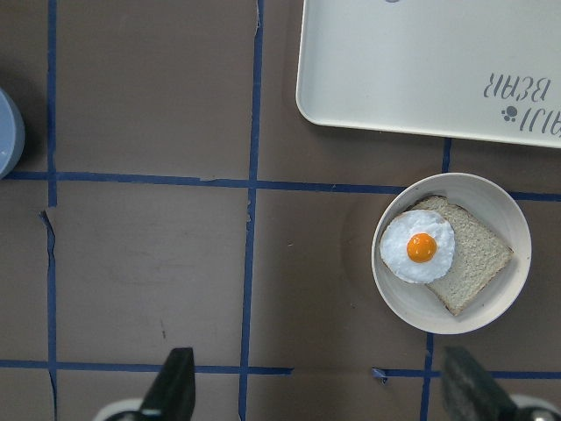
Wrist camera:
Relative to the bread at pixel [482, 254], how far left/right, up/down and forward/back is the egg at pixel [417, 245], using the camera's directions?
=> 8.7 cm to the left, then 1.4 cm up, then 1.8 cm back
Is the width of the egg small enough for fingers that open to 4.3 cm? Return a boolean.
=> false
